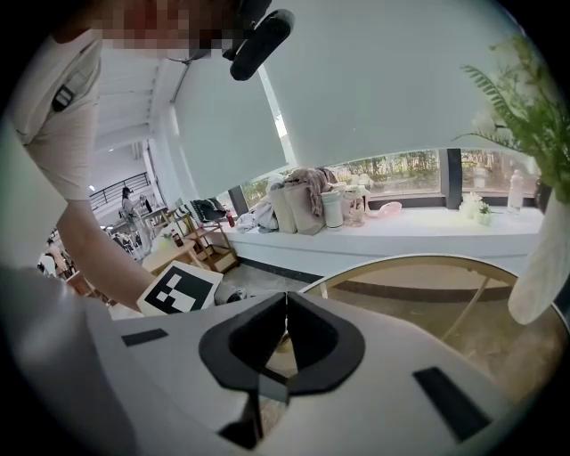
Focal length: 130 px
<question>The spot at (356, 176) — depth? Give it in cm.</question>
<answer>roughly 88.9 centimeters</answer>
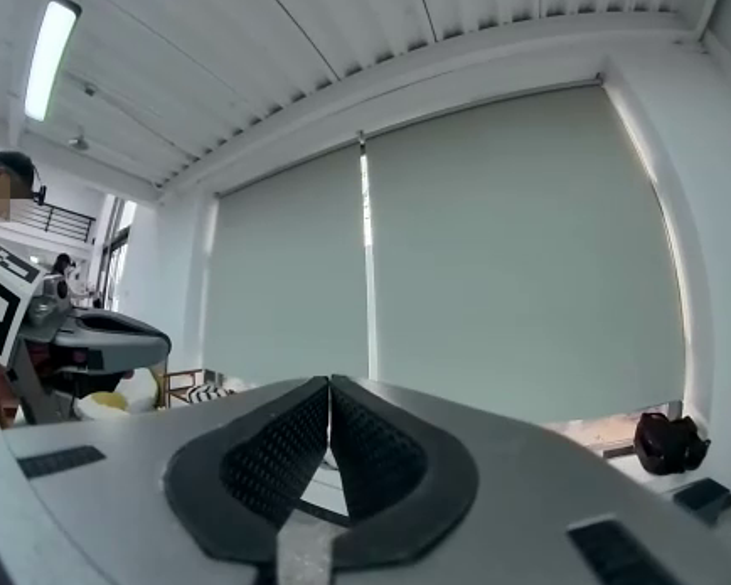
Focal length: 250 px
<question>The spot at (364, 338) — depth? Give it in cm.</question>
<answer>roughly 155.7 centimeters</answer>
